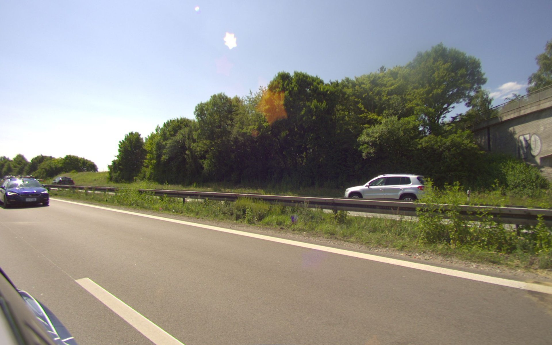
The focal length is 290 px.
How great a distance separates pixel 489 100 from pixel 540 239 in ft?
228

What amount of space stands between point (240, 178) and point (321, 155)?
13585 millimetres

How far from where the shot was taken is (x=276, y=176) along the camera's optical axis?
38.7 m

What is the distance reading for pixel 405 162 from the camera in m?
27.7

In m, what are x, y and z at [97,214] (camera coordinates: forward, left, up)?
(11.43, 6.94, -1.67)

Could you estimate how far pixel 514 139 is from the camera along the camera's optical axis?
87.0 ft

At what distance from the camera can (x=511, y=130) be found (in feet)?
88.2

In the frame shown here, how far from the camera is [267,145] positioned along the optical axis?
38.7 meters

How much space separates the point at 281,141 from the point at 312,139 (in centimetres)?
449

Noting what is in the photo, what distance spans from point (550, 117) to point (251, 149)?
104ft

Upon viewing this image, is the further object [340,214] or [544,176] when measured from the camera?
[544,176]

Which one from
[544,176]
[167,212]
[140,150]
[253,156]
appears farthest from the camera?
[140,150]

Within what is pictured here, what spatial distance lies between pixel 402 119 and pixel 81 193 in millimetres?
30500

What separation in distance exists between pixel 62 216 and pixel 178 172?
1730 inches

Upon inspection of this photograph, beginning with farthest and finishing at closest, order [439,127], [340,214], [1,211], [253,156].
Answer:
[253,156], [439,127], [1,211], [340,214]

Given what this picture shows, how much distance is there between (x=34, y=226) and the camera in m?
8.82

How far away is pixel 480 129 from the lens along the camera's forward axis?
31235 mm

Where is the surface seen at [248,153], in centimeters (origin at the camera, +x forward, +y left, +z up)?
(4102, 334, 253)

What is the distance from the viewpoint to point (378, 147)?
28.3m

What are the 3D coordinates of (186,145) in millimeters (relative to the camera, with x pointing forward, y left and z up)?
(49109, 14575, 4417)

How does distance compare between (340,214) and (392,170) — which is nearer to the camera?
(340,214)

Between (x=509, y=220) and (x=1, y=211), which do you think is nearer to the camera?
(x=509, y=220)

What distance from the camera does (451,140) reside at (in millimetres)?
24576
